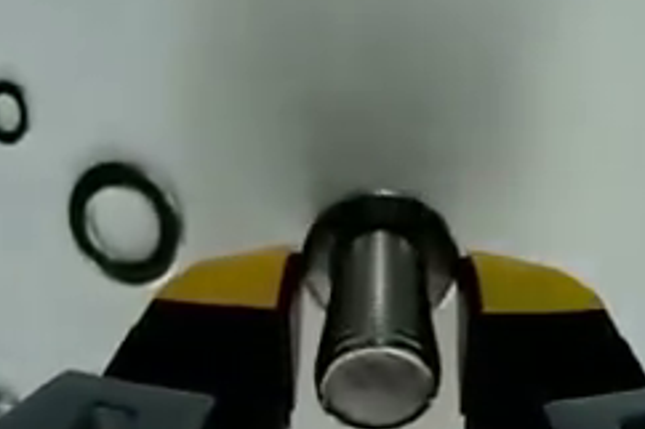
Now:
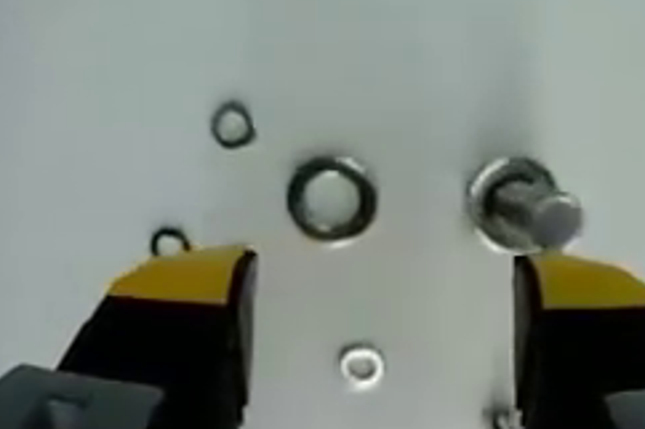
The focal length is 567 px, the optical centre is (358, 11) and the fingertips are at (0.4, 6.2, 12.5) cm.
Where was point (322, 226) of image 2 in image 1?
[112, 255]
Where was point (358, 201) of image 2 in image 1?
[159, 230]
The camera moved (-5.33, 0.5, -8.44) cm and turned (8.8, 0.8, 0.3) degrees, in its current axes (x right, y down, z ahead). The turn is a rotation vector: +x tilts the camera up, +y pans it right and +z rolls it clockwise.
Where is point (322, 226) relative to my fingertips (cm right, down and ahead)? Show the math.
Same point in image 1: (112, 255)
Lens distortion: too large to triangulate
Depth by eye ≈ 20.7 cm
Right of the camera ≈ -1.4 cm
Down from the camera ≈ 8.3 cm
From the fingertips = (right, down, depth) − fingertips = (-1.4, 8.3, 20.7) − (0.4, 6.2, 12.5) = (-1.8, 2.1, 8.2) cm
Between the fingers? no
